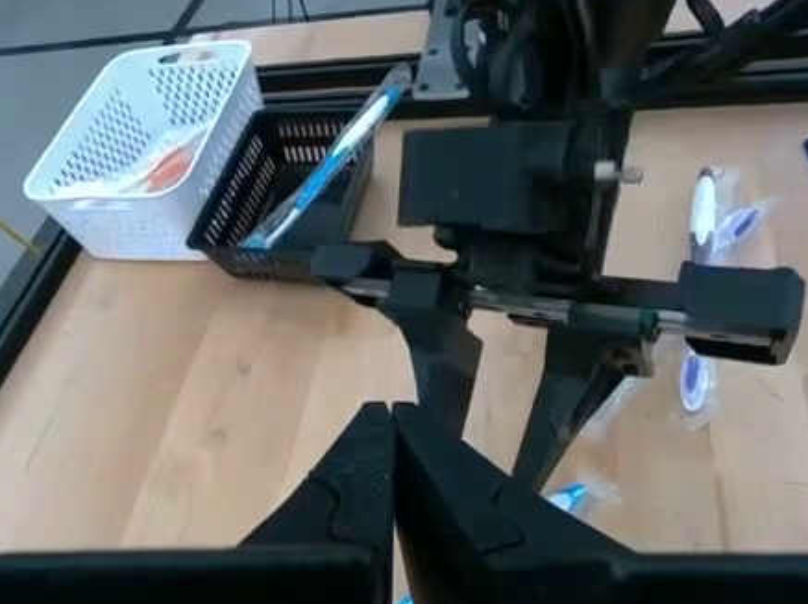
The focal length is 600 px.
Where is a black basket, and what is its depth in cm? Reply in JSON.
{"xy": [285, 139], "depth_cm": 51.4}
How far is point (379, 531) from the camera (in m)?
0.063
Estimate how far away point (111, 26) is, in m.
2.773
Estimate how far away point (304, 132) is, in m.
0.505
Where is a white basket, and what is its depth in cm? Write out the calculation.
Location: (167, 87)
Endpoints: (100, 257), (180, 44)
Span in the image = √((180 − 100)² + (257 − 44)²) = 228 px
Real span ≈ 20.6 cm
Depth = focal length × real span ÷ span in the image = 600 × 20.6 ÷ 228 = 54.2 cm
